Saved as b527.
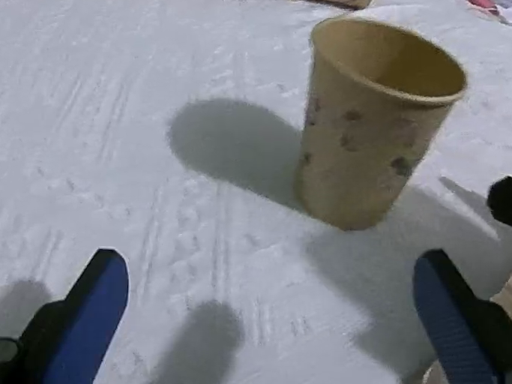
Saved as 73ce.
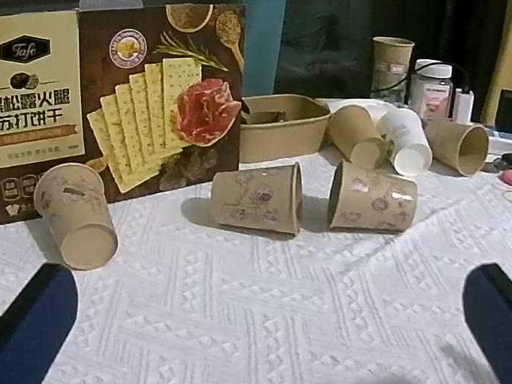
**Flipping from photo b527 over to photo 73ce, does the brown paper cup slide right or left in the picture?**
left

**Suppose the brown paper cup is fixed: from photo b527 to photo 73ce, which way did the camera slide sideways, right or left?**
right

